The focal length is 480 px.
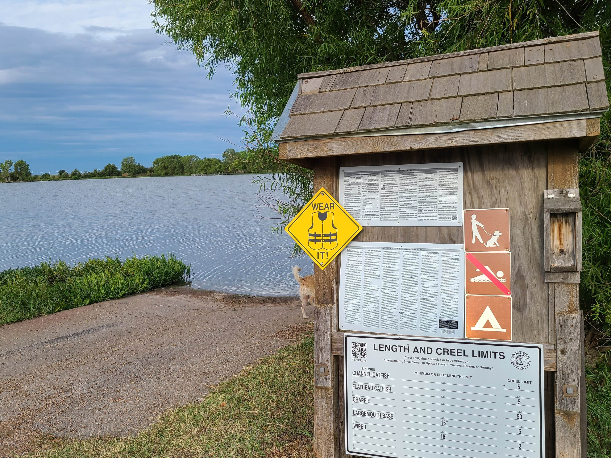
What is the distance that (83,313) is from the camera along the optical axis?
9.90 m

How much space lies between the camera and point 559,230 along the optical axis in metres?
2.79

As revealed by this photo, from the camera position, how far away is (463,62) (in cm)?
317

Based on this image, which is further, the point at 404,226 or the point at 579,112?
the point at 404,226

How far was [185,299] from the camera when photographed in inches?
449

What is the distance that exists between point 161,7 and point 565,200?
5780mm

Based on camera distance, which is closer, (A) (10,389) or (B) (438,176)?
(B) (438,176)

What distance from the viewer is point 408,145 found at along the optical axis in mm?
2872

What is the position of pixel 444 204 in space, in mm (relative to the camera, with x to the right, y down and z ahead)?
(861, -147, 3006)

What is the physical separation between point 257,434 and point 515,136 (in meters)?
2.96

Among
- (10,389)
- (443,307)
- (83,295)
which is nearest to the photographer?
(443,307)

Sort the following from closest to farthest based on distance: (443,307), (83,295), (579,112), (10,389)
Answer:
(579,112), (443,307), (10,389), (83,295)

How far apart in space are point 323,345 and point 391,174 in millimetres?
1237

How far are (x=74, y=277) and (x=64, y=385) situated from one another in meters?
7.77

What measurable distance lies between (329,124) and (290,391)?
2.84m

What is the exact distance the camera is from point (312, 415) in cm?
415

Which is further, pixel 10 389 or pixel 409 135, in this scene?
pixel 10 389

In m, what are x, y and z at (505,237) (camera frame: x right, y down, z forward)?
(1.19, 0.05, 2.90)

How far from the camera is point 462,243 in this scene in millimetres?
2976

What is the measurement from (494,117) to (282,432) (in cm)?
291

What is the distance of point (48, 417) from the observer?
476 cm

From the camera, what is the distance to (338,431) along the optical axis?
3.36m

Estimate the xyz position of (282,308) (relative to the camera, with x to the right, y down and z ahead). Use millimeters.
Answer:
(-474, 1662, 9916)
